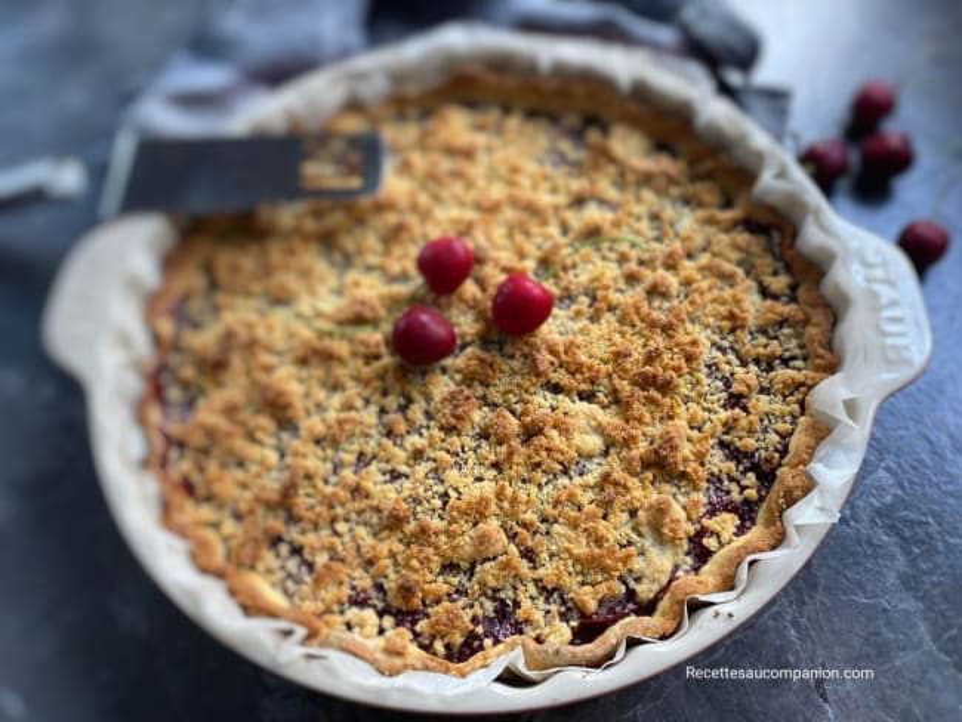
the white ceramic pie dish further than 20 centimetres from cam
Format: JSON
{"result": true}

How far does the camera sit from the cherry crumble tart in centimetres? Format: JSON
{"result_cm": 48.0}

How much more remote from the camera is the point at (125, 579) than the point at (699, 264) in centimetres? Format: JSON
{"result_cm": 10.2}

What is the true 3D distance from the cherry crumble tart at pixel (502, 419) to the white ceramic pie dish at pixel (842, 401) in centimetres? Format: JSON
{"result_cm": 11.5}

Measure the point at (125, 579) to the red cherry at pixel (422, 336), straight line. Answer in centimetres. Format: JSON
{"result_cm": 20.2}

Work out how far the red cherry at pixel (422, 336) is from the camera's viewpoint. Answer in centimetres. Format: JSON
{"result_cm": 48.7}

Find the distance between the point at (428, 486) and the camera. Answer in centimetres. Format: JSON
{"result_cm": 48.4}

